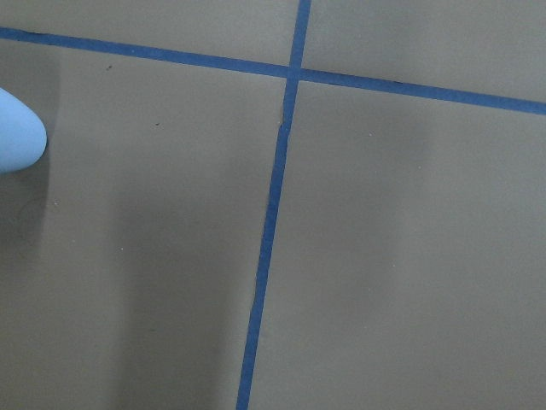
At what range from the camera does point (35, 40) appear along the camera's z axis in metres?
0.346

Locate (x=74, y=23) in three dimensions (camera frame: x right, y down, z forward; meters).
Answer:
(-0.175, -0.158, 0.345)

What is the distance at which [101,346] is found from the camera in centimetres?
34.3

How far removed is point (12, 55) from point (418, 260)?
397 millimetres

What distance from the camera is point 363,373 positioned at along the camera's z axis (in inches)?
13.28

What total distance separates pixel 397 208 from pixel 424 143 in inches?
2.35

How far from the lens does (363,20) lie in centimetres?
33.9

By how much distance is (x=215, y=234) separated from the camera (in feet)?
1.120

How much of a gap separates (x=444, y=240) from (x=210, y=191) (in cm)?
20.5

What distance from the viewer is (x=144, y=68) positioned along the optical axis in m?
0.343

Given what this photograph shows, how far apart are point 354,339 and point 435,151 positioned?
17.5 cm

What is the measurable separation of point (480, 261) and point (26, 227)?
39.4cm

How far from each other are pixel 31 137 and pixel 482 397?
1.426 ft

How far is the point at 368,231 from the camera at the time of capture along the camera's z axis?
33.8cm

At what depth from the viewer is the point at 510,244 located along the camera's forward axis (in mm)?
335

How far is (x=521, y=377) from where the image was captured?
13.16 inches

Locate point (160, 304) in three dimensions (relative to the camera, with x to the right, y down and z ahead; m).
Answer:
(-0.098, 0.087, 0.342)

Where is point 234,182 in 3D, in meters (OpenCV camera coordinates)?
(-0.034, -0.018, 0.341)
